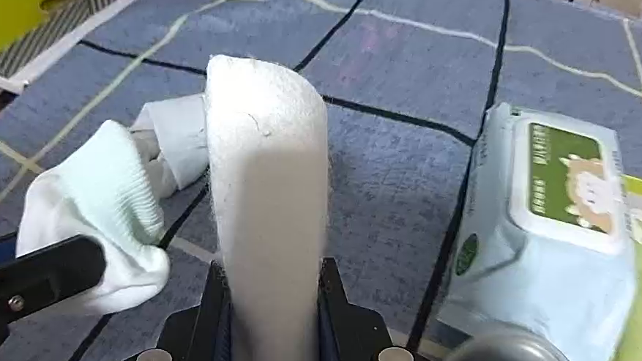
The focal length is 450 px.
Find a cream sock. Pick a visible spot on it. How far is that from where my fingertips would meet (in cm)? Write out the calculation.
Where the fingertips would meet: pixel (273, 278), depth ≈ 12.9 cm
Cream sock: pixel (267, 116), depth ≈ 11.3 cm
Ahead = object depth − fingertip depth = 11.3 − 12.9 = -1.6 cm
Right of the fingertips ≈ -0.2 cm
Down from the fingertips ≈ -4.6 cm
Straight-line distance = √(ahead² + right² + down²) = √((-1.6)² + (-0.2)² + (-4.6)²) = 4.9 cm
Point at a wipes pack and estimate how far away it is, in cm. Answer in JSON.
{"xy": [544, 258], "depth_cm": 15.3}
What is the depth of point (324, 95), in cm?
32.8
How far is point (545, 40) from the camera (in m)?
0.35
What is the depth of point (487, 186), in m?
0.21
